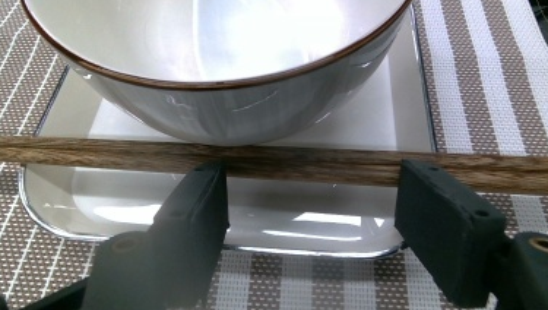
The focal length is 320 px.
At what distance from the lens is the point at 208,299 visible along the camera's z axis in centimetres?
11.2

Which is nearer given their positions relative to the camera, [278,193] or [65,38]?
[65,38]

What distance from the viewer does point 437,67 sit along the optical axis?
6.05 inches

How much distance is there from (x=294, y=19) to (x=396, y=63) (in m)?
0.06

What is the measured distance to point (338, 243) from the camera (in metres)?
0.12

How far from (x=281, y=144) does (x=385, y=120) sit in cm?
4.7

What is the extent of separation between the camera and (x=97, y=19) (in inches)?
4.47

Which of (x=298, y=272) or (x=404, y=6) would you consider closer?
(x=404, y=6)

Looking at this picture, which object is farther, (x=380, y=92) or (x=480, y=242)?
(x=380, y=92)

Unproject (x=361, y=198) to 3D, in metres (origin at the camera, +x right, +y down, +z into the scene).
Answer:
(0.035, 0.017, 0.124)

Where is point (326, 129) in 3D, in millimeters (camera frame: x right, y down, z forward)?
(23, -11, 139)

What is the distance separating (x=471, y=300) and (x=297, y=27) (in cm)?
10.7

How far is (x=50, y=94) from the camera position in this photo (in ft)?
0.52

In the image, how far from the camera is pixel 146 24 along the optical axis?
0.434 feet

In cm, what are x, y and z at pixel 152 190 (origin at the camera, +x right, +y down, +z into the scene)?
(-4.9, 1.5, 13.0)

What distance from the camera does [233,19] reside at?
12.5cm

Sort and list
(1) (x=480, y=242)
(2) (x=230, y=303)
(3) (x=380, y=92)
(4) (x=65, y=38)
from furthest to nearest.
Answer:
1. (3) (x=380, y=92)
2. (2) (x=230, y=303)
3. (4) (x=65, y=38)
4. (1) (x=480, y=242)

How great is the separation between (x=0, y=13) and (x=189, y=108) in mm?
184

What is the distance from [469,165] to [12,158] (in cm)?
15.5

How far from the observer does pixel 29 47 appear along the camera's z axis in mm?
171

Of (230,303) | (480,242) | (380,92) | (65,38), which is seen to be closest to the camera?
(480,242)

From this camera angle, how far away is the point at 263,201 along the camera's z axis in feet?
0.41

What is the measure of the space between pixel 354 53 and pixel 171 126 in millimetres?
51
